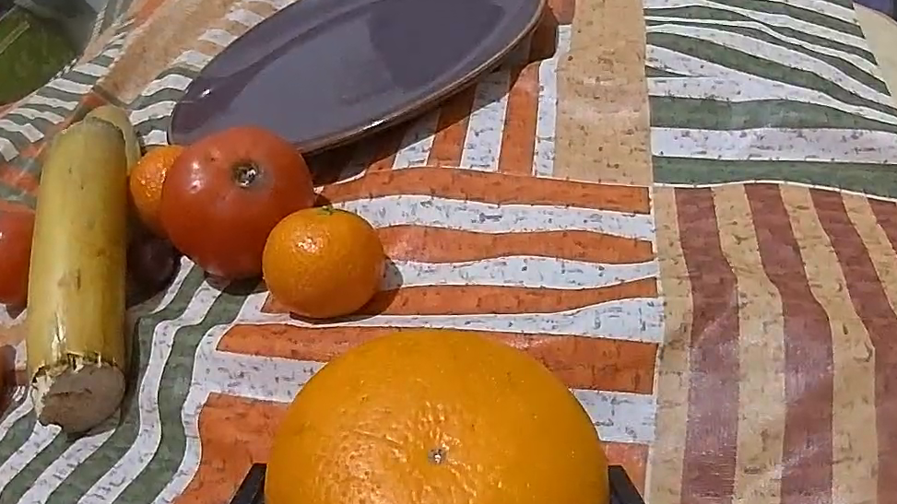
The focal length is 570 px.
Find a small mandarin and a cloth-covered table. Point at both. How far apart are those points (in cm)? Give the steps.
Small mandarin: at (324, 263), depth ≈ 14.7 cm
Cloth-covered table: at (820, 281), depth ≈ 12.8 cm
Difference across the image ≈ 13.3 cm
Depth difference = 14.7 - 12.8 = 1.9 cm
Total distance = √(difference across the image² + depth difference²) = √(13.3² + 1.9²) = 13.4 cm
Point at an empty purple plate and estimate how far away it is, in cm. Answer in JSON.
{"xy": [359, 51], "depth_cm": 26.1}
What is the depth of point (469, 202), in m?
0.178
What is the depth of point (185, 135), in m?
0.241
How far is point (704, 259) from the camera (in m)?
0.146
